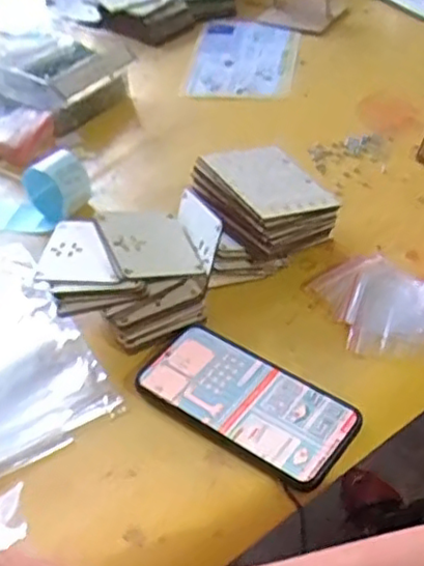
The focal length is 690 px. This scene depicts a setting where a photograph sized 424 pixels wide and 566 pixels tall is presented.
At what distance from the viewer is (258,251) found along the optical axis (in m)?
0.592

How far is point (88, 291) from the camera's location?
54.1 centimetres

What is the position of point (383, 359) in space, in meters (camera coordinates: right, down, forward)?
(0.133, 0.060, 0.523)

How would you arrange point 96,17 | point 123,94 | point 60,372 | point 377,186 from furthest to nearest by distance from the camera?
point 96,17, point 123,94, point 377,186, point 60,372

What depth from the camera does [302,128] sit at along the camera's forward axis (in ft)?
2.718

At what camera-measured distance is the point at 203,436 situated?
484 mm

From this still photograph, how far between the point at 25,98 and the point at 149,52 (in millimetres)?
256

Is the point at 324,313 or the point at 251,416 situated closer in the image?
the point at 251,416

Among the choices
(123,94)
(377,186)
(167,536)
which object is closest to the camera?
(167,536)

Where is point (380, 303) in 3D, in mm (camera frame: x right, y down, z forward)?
(138, 17, 555)

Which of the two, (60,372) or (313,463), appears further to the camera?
(60,372)

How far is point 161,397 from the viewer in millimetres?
506

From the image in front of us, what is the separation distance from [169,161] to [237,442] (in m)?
0.403

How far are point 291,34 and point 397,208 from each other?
0.417 metres

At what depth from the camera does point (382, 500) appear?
1.198m

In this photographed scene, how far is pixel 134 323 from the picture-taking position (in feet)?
1.792

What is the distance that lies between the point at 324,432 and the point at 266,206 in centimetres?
20.6

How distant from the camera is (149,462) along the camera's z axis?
0.473m

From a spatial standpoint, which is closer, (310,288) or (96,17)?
(310,288)

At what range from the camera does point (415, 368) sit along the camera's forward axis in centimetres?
51.4

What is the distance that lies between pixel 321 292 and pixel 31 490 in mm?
283

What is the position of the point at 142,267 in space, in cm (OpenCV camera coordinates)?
(-5.4, -1.0, 54.9)

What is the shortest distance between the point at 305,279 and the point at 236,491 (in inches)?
8.76
